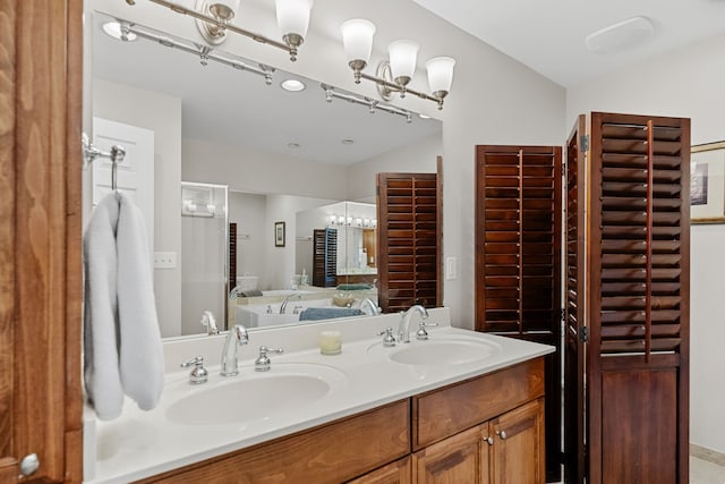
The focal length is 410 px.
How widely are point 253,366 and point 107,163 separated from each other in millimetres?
805

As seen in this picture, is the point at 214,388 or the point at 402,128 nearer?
the point at 214,388

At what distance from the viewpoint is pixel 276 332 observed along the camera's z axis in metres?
1.60

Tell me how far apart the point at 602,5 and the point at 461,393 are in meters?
2.04

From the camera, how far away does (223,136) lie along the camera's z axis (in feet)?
5.19

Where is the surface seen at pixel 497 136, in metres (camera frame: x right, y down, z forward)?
(0.81, -0.63, 2.45)

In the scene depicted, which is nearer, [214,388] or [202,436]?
[202,436]

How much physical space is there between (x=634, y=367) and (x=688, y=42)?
195 cm

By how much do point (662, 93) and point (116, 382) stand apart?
10.3 feet

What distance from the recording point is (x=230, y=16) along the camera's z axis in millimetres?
1400

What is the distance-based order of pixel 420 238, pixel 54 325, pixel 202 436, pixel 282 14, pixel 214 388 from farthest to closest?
pixel 420 238 → pixel 282 14 → pixel 214 388 → pixel 202 436 → pixel 54 325

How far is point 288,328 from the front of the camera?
1.63 metres

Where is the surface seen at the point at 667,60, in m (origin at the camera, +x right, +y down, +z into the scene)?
(1.86, -1.11, 2.49)

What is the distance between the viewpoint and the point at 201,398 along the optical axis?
119 cm

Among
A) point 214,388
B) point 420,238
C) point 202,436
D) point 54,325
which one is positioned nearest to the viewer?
point 54,325

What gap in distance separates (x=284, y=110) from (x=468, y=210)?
116cm

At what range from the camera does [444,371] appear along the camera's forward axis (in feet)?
4.56

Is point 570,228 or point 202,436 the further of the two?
point 570,228

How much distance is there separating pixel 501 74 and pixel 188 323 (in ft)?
7.33

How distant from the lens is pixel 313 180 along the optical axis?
1828 millimetres

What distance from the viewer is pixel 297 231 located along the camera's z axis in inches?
69.1

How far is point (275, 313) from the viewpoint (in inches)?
65.6

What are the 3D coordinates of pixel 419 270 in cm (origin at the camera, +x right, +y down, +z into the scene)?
(30, 15, 217)
